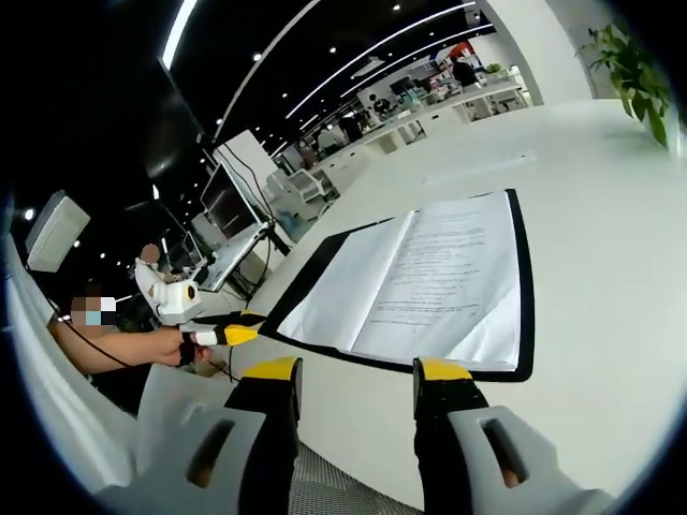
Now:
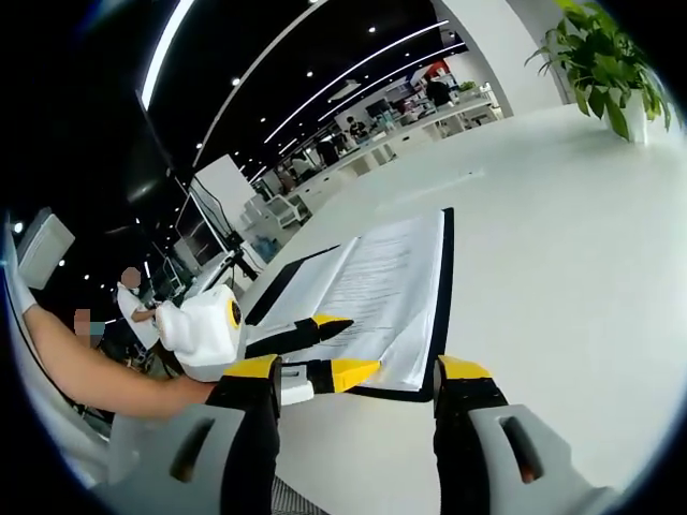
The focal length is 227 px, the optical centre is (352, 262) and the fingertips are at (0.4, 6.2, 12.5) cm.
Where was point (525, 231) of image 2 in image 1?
[587, 220]
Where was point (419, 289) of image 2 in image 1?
[502, 267]
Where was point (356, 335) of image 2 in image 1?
[438, 312]
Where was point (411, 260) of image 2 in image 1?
[487, 237]
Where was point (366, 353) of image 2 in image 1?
[453, 332]
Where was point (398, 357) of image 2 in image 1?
[492, 337]
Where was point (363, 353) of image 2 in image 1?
[452, 333]
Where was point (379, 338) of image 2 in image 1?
[466, 316]
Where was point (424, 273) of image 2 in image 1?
[505, 251]
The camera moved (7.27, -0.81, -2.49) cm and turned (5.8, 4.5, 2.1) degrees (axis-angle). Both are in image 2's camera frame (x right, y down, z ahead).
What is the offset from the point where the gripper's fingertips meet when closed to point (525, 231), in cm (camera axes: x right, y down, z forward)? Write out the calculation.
In image 1: (587, 220)
Lens distortion: too large to triangulate
Estimated depth ≈ 22.0 cm
Right of the camera ≈ 21.4 cm
Down from the camera ≈ -3.9 cm
Offset = (right, down, depth) - fingertips = (21.4, -3.9, 22.0) - (0.4, 6.2, 12.5) = (21.0, -10.1, 9.5) cm
Between the fingers? no
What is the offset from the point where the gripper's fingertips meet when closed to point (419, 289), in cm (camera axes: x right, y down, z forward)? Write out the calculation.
In image 1: (502, 267)
Lens distortion: too large to triangulate
Estimated depth ≈ 24.9 cm
Right of the camera ≈ 7.5 cm
Down from the camera ≈ 3.1 cm
Offset = (right, down, depth) - fingertips = (7.5, 3.1, 24.9) - (0.4, 6.2, 12.5) = (7.1, -3.1, 12.4) cm
Between the fingers? no
